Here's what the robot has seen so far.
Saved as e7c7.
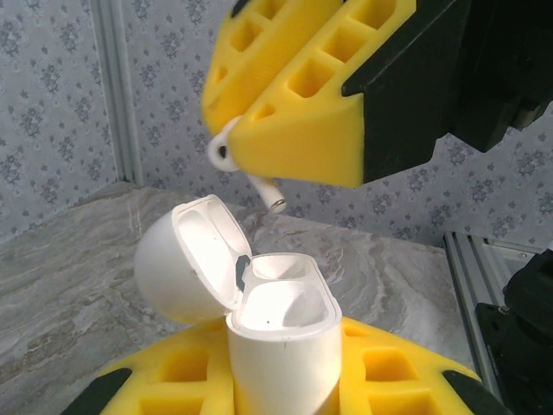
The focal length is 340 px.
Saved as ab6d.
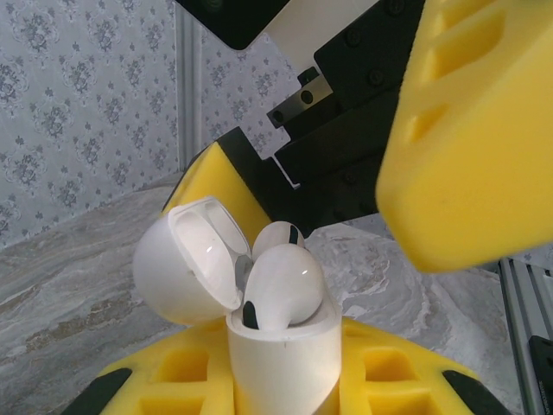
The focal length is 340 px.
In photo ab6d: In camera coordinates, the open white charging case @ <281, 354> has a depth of 53 mm.
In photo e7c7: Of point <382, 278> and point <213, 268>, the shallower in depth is point <213, 268>.
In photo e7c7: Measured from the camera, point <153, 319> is 429 mm away.
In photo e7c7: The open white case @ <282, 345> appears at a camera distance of 53 mm.
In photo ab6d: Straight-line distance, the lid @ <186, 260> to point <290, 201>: 118 mm.
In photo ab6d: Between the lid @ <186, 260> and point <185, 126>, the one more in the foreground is the lid @ <186, 260>.
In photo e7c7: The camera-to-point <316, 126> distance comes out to 85 mm.
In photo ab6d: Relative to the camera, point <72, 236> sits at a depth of 551 mm.
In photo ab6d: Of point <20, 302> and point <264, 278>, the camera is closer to point <264, 278>.
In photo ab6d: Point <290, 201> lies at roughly 168 mm from the camera.
